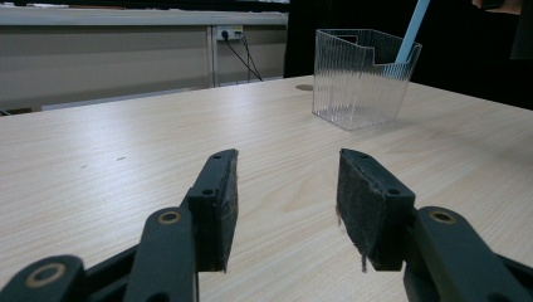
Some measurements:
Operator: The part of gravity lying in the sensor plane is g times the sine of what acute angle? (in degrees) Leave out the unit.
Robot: 62
